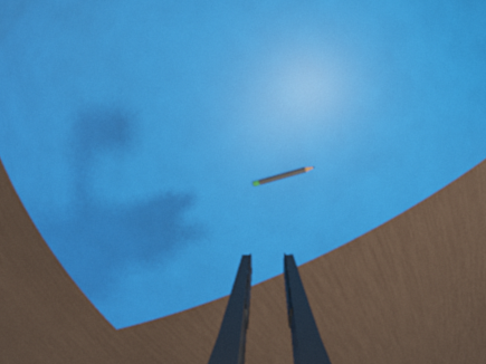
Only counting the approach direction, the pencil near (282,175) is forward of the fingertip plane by 26.6 centimeters.
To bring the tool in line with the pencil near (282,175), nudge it right.
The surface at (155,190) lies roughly 32.5 centimeters from the fingertips.
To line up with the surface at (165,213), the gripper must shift left.
